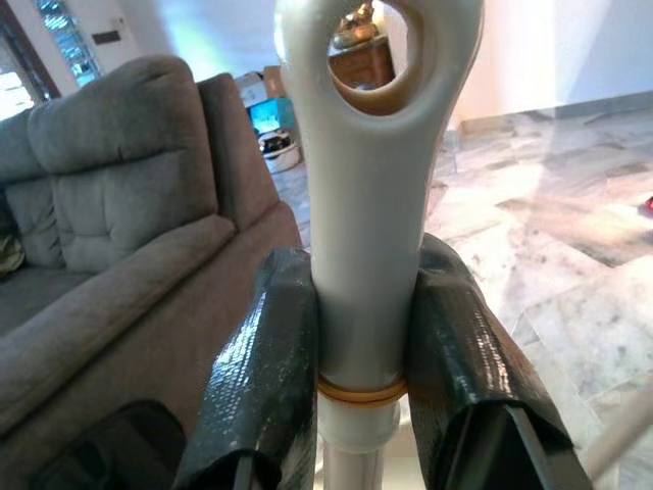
Is it the spot at pixel 331,183 or the spot at pixel 38,349 that's farther from the camera? -> The spot at pixel 38,349
Is it the spot at pixel 355,192 or the spot at pixel 632,364 that's farther from the camera? -> The spot at pixel 632,364
Is it the spot at pixel 173,139 or the spot at pixel 46,363 that's farther from the camera? -> The spot at pixel 173,139
